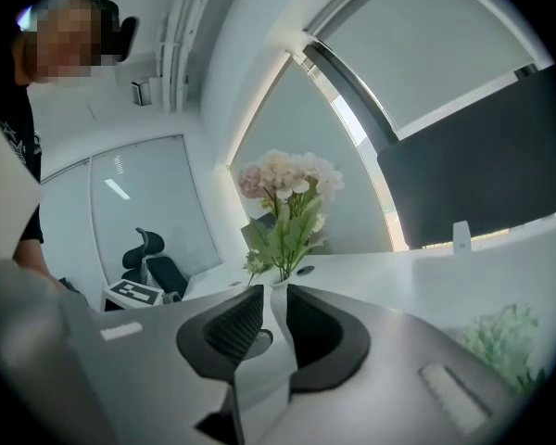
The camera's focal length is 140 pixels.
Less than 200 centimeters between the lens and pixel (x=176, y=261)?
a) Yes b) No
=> a) Yes
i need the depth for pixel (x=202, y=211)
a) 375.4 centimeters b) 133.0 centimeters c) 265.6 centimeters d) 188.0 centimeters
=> b) 133.0 centimeters
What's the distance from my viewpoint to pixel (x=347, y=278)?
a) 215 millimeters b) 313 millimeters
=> b) 313 millimeters
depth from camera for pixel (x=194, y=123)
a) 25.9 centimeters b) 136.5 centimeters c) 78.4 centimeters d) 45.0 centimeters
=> b) 136.5 centimeters
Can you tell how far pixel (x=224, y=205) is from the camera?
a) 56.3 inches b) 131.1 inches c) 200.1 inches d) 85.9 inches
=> a) 56.3 inches
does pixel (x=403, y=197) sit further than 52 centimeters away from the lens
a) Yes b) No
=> b) No
